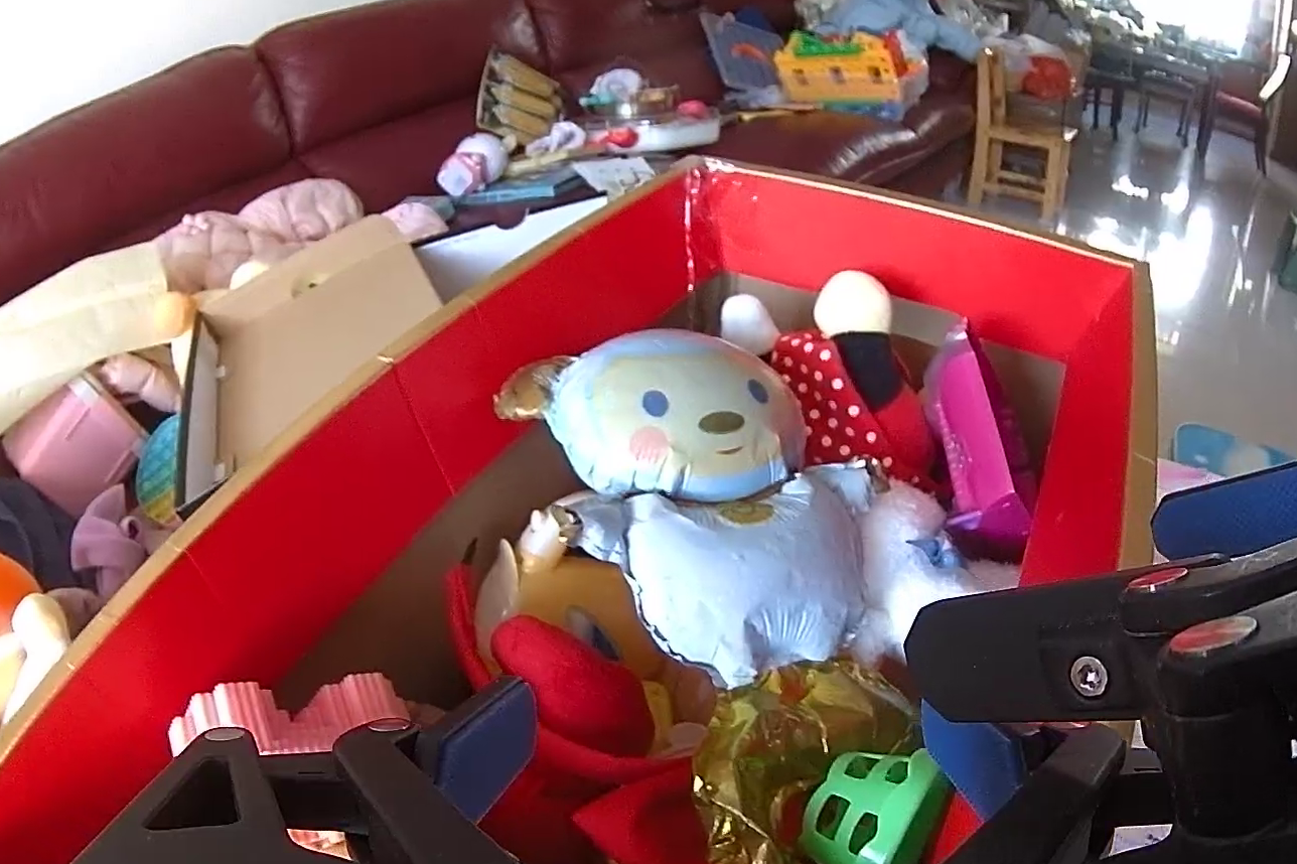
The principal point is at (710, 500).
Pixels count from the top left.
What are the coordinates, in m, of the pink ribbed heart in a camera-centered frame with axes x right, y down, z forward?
(-0.138, 0.069, 0.207)
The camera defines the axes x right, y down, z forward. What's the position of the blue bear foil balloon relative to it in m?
(-0.011, -0.014, 0.261)
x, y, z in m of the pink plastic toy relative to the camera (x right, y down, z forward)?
(0.103, -0.033, 0.302)
